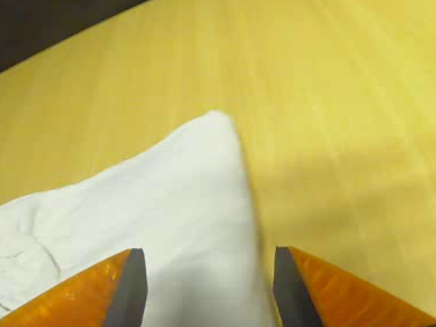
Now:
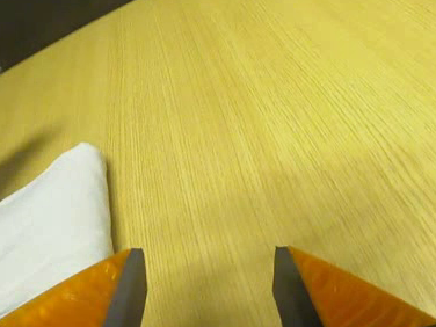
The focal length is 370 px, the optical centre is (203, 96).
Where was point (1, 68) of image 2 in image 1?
[85, 26]
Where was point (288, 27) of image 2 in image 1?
[421, 7]
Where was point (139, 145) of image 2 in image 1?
[271, 115]
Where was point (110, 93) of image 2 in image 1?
[225, 58]
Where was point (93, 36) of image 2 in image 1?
out of view
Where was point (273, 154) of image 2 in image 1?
[430, 135]
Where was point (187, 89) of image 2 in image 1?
[321, 60]
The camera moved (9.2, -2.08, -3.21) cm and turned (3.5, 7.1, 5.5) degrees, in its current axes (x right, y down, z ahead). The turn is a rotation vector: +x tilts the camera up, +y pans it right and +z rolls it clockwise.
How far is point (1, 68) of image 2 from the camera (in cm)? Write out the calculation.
Same point in image 1: (85, 26)
Lens distortion: too large to triangulate
Estimated depth ~ 72.7 cm
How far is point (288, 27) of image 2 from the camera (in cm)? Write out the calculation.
Same point in image 1: (421, 7)
Lens distortion: too large to triangulate
Estimated depth ~ 43.4 cm
